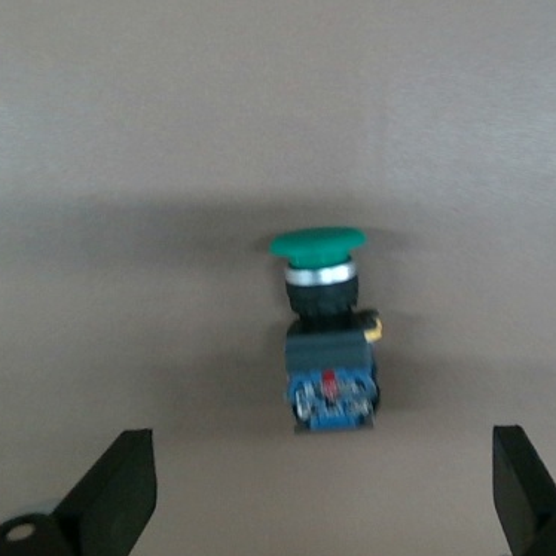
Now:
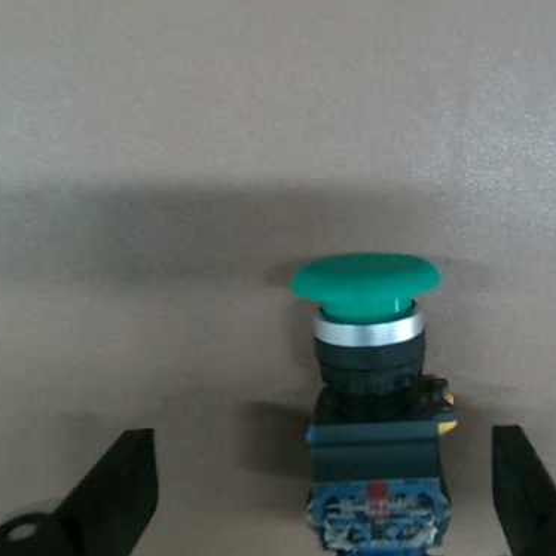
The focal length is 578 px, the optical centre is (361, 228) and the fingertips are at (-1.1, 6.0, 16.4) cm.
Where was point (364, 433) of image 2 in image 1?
[318, 340]
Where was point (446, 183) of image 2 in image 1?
[373, 177]
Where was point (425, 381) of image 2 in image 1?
[362, 311]
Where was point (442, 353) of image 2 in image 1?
[374, 293]
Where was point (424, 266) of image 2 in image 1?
[356, 232]
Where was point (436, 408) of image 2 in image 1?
[365, 324]
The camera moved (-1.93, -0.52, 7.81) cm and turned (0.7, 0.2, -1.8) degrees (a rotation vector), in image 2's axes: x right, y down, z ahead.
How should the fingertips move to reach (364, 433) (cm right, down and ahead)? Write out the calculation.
Same point in image 1: (318, 340)
Lens distortion: small
With the camera's turn undone = (318, 340) rotated by (-0.7, -0.2, 1.8) degrees = (312, 346)
Disparity in y = 346 − 433 = -87 px
Pixels from centre = 346 − 228 = 118 px
Depth = (focal length × move down − pixels from centre × move ahead) / disparity = (578 × (-0.52) − 118 × 7.81) / (-87) = (-300.56 − 921.58) / (-87) = -1222.14 / (-87) = 14.0 cm
Right of the camera = (x − centre x) × depth / focal length = (364 − 361) × 14.0 / 578 = 0.1 cm
Down from the camera = (y − centre y) × depth / focal length = (433 − 228) × 14.0 / 578 = 5.0 cm
From the fingertips = (right, down, depth) − fingertips = (0.1, 5.0, 14.0) − (-1.1, 6.0, 16.4) = (1.2, -1.0, -2.4) cm
Would the fingertips close on that exact spot? maybe
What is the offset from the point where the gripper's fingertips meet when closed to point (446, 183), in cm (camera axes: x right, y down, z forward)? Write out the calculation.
Same point in image 1: (373, 177)
Lens distortion: small
With the camera's turn undone = (373, 177) rotated by (-0.7, -0.2, 1.8) degrees = (372, 184)
Disparity in x = 372 − 446 = -74 px
Pixels from centre = 372 − 361 = 11 px
Depth = (focal length × move right − pixels from centre × move ahead) / disparity = (578 × (-1.93) − 11 × 7.81) / (-74) = (-1115.54 − 85.91) / (-74) = -1201.45 / (-74) = 16.2 cm
Right of the camera = (x − centre x) × depth / focal length = (446 − 361) × 16.2 / 578 = 2.4 cm
Down from the camera = (y − centre y) × depth / focal length = (183 − 228) × 16.2 / 578 = -1.3 cm
From the fingertips = (right, down, depth) − fingertips = (2.4, -1.3, 16.2) − (-1.1, 6.0, 16.4) = (3.5, -7.3, -0.2) cm
Would the fingertips close on that exact spot? no
